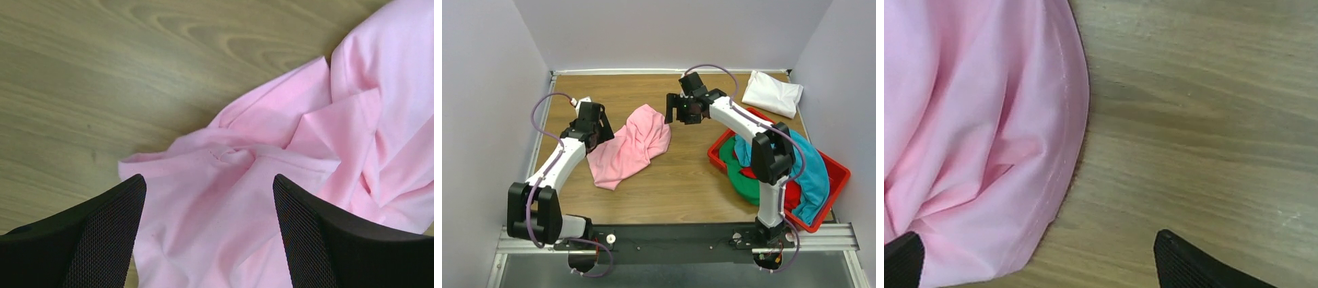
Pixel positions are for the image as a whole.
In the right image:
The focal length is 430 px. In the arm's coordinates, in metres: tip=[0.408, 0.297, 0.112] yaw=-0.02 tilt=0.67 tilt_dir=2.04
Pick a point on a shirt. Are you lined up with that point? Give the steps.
Shirt: at (919, 104)
Spot straight below the gripper: (1100, 174)
Offset right in the image ≈ -0.096 m
Offset up in the image ≈ 0.036 m
Image right, in the arm's axes = (cos(yaw), sin(yaw)) = (cos(-0.02), sin(-0.02)) = (1.000, -0.020)
Image up, in the arm's axes = (-sin(yaw), cos(yaw)) = (0.020, 1.000)
Move = offset right × image right + offset up × image up = -0.096 × (1.000, -0.020) + 0.036 × (0.020, 1.000) = (-0.095, 0.038) m
Goal = tip + move = (0.408, 0.297) + (-0.095, 0.038) = (0.313, 0.335) m
Length of the move = √((-0.095)² + 0.038²) = 0.102 m
Lined up (within 0.02 m)? 0.102 ≥ 0.02, so no
